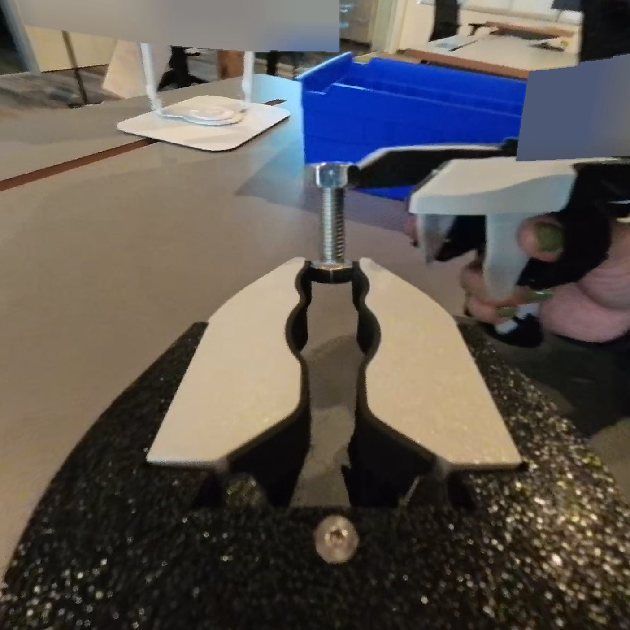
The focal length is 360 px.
Prompt: I'm wondering how far pixel (212,386) is from pixel (158,77). (in mm) Tell me briefly.
Response: From pixel (158,77) to pixel (212,386) it is 2899 mm.

Prompt: Depth to pixel (262,364), please. (in mm) Tell me briefly.
Response: The scene depth at pixel (262,364) is 84 mm.

Prompt: Pixel (456,32) from pixel (262,364), distance, in mm? Answer in a sentence.
Response: The real-world distance between pixel (456,32) and pixel (262,364) is approximately 4415 mm.

Prompt: How far is pixel (534,43) from me, looking through this camera, in mm? Tell me briefly.
Response: Pixel (534,43) has a depth from the camera of 2400 mm.

Prompt: How far from the camera would you say pixel (158,77) is, in mm? Tell me briefly.
Response: Pixel (158,77) has a depth from the camera of 2298 mm.

Prompt: From where this photo was taken, how far away is pixel (269,391), in mm? Tell me briefly.
Response: The distance between the lens and pixel (269,391) is 78 mm.

Prompt: Pixel (212,386) — depth, in mm? Answer in a sentence.
Response: The estimated depth of pixel (212,386) from the camera is 79 mm.

